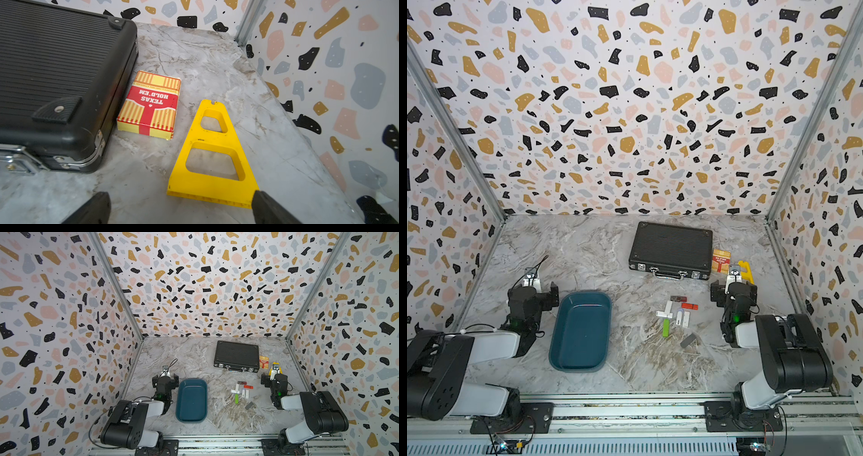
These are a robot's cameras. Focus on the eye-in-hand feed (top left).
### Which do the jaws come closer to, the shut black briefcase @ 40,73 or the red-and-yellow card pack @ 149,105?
red-and-yellow card pack

